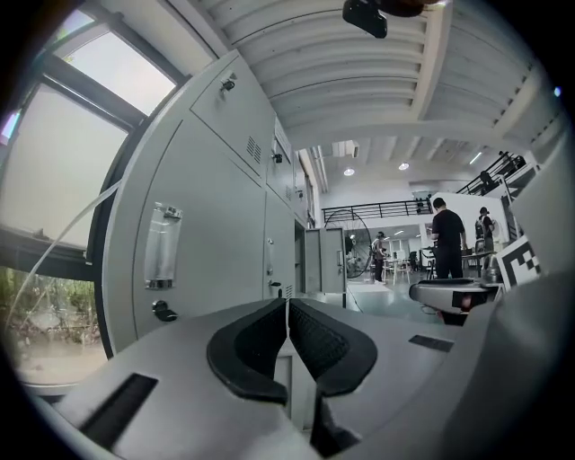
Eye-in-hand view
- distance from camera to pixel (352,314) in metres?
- 0.073 m or so.
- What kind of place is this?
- It is a large indoor room with a high white ceiling and a railed upper level.
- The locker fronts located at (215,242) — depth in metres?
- Somewhere near 0.219 m.
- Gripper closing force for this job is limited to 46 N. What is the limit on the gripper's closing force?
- 46 N
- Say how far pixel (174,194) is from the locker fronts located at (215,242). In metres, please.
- approx 0.102 m
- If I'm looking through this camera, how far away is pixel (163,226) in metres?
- About 0.136 m from the camera.
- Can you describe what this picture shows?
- A wide fisheye view past a pair of dark gripper fingers shows pale metal cabinets beside a window, with several people standing farther back in a bright, open room.
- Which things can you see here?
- I can see dark gripper fingers, grey lockers with black latches, a window, an open locker door, people, a railing, ceiling lights and a black-and-white square marker.
